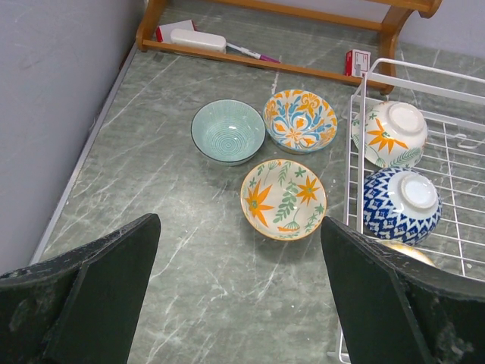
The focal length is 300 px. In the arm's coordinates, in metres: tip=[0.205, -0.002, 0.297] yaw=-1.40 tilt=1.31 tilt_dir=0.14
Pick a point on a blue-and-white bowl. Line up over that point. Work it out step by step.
Blue-and-white bowl: at (403, 206)
Going straight down, the gripper lands at: (223, 286)
Offset right in the picture ≈ 0.220 m
Offset up in the picture ≈ 0.089 m
Picture right, in the arm's axes = (cos(yaw), sin(yaw)) = (cos(-1.40), sin(-1.40)) = (0.170, -0.985)
Picture up, in the arm's axes = (-sin(yaw), cos(yaw)) = (0.985, 0.170)
Move = offset right × picture right + offset up × picture up = 0.220 × (0.170, -0.985) + 0.089 × (0.985, 0.170) = (0.125, -0.202) m
New position = tip + move = (0.205, -0.002) + (0.125, -0.202) = (0.330, -0.204) m
Length of the move = √(0.125² + (-0.202)²) = 0.238 m
Already lined up (within 0.02 m)? 0.238 ≥ 0.02, so no
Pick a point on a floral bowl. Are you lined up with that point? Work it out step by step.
Floral bowl: at (283, 199)
Going straight down, the gripper lands at: (223, 286)
Offset right in the picture ≈ 0.087 m
Offset up in the picture ≈ 0.128 m
Picture right, in the arm's axes = (cos(yaw), sin(yaw)) = (cos(-1.40), sin(-1.40)) = (0.170, -0.985)
Picture up, in the arm's axes = (-sin(yaw), cos(yaw)) = (0.985, 0.170)
Move = offset right × picture right + offset up × picture up = 0.087 × (0.170, -0.985) + 0.128 × (0.985, 0.170) = (0.141, -0.064) m
New position = tip + move = (0.205, -0.002) + (0.141, -0.064) = (0.346, -0.066) m
Length of the move = √(0.141² + (-0.064)²) = 0.155 m
Lined up (within 0.02 m)? 0.155 ≥ 0.02, so no
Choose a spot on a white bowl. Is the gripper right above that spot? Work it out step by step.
White bowl: at (396, 128)
Going straight down, the gripper lands at: (223, 286)
Offset right in the picture ≈ 0.237 m
Offset up in the picture ≈ 0.209 m
Picture right, in the arm's axes = (cos(yaw), sin(yaw)) = (cos(-1.40), sin(-1.40)) = (0.170, -0.985)
Picture up, in the arm's axes = (-sin(yaw), cos(yaw)) = (0.985, 0.170)
Move = offset right × picture right + offset up × picture up = 0.237 × (0.170, -0.985) + 0.209 × (0.985, 0.170) = (0.246, -0.198) m
New position = tip + move = (0.205, -0.002) + (0.246, -0.198) = (0.451, -0.200) m
Length of the move = √(0.246² + (-0.198)²) = 0.316 m
Lined up (within 0.02 m)? 0.316 ≥ 0.02, so no
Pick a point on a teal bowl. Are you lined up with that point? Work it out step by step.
Teal bowl: at (228, 128)
Going straight down, the gripper lands at: (223, 286)
Offset right in the picture ≈ -0.003 m
Offset up in the picture ≈ 0.238 m
Picture right, in the arm's axes = (cos(yaw), sin(yaw)) = (cos(-1.40), sin(-1.40)) = (0.170, -0.985)
Picture up, in the arm's axes = (-sin(yaw), cos(yaw)) = (0.985, 0.170)
Move = offset right × picture right + offset up × picture up = -0.003 × (0.170, -0.985) + 0.238 × (0.985, 0.170) = (0.234, 0.043) m
New position = tip + move = (0.205, -0.002) + (0.234, 0.043) = (0.439, 0.041) m
Length of the move = √(0.234² + 0.043²) = 0.238 m
Lined up (within 0.02 m)? 0.238 ≥ 0.02, so no
